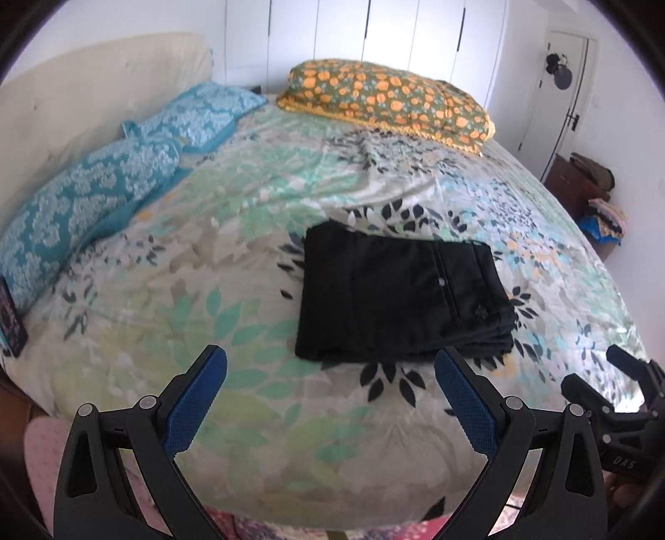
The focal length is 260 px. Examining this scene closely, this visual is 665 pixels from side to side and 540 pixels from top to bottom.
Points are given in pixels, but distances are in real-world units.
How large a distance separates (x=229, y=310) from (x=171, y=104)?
1025 millimetres

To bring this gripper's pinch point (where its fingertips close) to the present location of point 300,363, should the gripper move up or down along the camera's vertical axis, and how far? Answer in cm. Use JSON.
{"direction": "down", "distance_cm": 7.7}

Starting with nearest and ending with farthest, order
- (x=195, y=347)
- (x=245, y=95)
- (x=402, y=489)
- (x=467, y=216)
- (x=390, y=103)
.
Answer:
1. (x=402, y=489)
2. (x=195, y=347)
3. (x=467, y=216)
4. (x=390, y=103)
5. (x=245, y=95)

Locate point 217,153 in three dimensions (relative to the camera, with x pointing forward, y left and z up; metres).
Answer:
(0.685, 0.351, 0.382)

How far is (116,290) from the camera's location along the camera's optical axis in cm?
33.9

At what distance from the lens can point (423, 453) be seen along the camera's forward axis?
0.774ft

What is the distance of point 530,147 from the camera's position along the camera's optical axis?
2.010 metres

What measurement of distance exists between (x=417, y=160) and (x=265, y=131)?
566 millimetres

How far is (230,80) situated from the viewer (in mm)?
1640

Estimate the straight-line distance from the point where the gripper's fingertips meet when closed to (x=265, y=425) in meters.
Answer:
0.193

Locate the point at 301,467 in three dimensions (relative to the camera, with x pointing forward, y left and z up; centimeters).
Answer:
(21.8, 3.0, -20.8)

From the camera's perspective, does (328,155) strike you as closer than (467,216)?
No

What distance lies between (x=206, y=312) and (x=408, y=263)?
0.333 meters

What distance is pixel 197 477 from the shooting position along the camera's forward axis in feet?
0.616

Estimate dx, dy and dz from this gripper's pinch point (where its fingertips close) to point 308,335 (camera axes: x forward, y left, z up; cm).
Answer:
(19.4, 2.7, -4.4)

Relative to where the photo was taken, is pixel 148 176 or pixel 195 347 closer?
pixel 195 347

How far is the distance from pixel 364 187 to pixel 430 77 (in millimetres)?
1933

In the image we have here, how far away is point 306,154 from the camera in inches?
28.07

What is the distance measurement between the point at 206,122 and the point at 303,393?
0.929 m

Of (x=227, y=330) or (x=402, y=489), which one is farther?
(x=227, y=330)

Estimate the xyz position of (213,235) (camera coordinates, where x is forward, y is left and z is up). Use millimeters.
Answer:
(457, 226, 76)

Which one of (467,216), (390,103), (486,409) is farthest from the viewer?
(390,103)

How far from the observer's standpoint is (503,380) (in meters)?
0.297

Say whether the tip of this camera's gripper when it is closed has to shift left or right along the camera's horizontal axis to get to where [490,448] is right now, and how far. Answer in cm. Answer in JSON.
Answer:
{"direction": "right", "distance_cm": 5.1}

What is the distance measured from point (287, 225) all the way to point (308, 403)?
1.106 ft

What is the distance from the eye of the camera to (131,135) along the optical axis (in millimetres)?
601

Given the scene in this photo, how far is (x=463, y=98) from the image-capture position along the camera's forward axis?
838 millimetres
